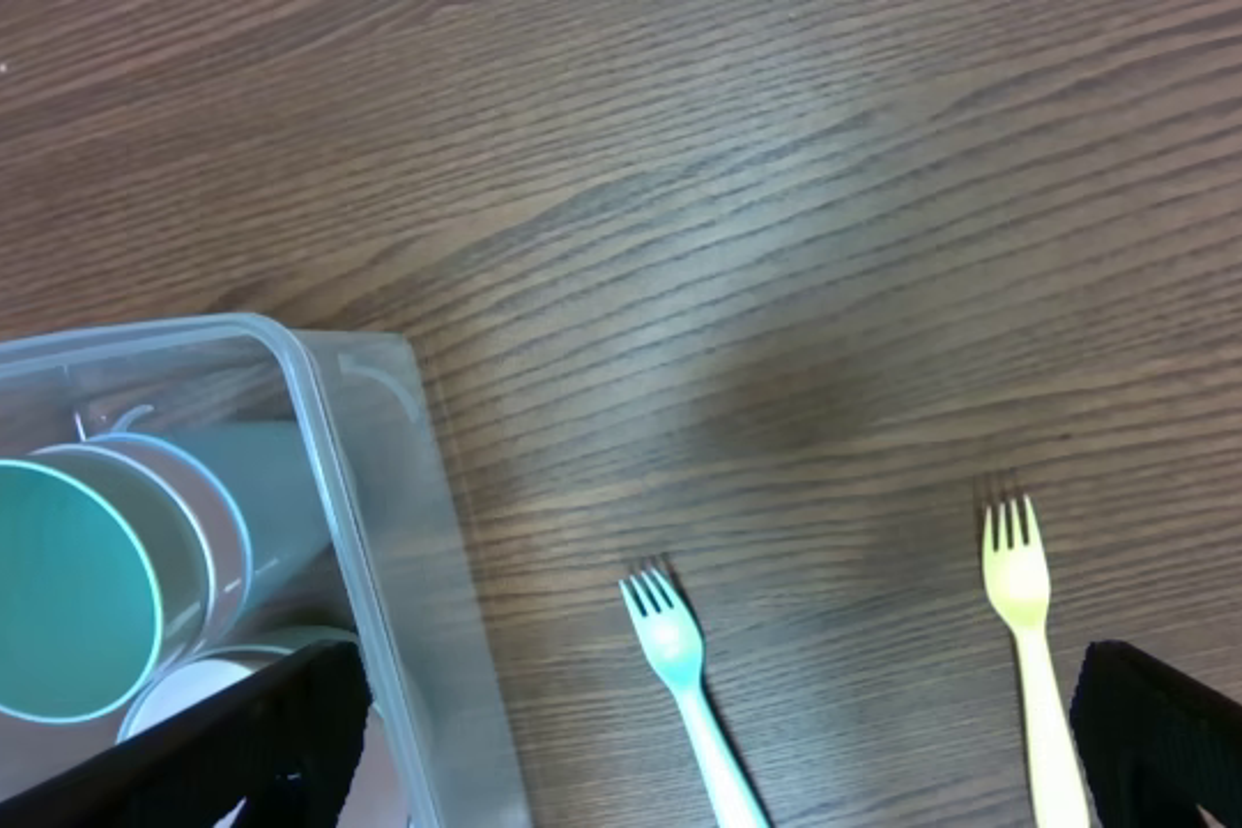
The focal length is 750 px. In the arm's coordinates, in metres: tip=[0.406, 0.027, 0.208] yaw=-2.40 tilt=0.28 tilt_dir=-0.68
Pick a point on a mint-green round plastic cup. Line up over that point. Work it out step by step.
Mint-green round plastic cup: at (67, 583)
Where the gripper would land: (733, 415)
Gap right in the image ≈ -0.188 m
Gap up in the image ≈ -0.033 m
Image right, in the arm's axes = (cos(yaw), sin(yaw)) = (cos(-2.40), sin(-2.40)) = (-0.737, -0.675)
Image up, in the arm's axes = (-sin(yaw), cos(yaw)) = (0.675, -0.737)
Move = gap right × image right + gap up × image up = -0.188 × (-0.737, -0.675) + (-0.033) × (0.675, -0.737) = (0.116, 0.151) m
New position = tip + move = (0.406, 0.027) + (0.116, 0.151) = (0.522, 0.178) m
Length of the move = √(0.116² + 0.151²) = 0.190 m
Lined up to begin with (within 0.02 m)? 0.190 ≥ 0.02, so no
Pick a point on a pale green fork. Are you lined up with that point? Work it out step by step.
Pale green fork: at (1015, 562)
Where the gripper would land: (733, 415)
Gap right in the image ≈ 0.115 m
Gap up in the image ≈ -0.058 m
Image right, in the arm's axes = (cos(yaw), sin(yaw)) = (cos(-2.40), sin(-2.40)) = (-0.737, -0.675)
Image up, in the arm's axes = (-sin(yaw), cos(yaw)) = (0.675, -0.737)
Move = gap right × image right + gap up × image up = 0.115 × (-0.737, -0.675) + (-0.058) × (0.675, -0.737) = (-0.124, -0.035) m
New position = tip + move = (0.406, 0.027) + (-0.124, -0.035) = (0.282, -0.008) m
Length of the move = √((-0.124)² + (-0.035)²) = 0.129 m
Lined up (within 0.02 m)? 0.129 ≥ 0.02, so no
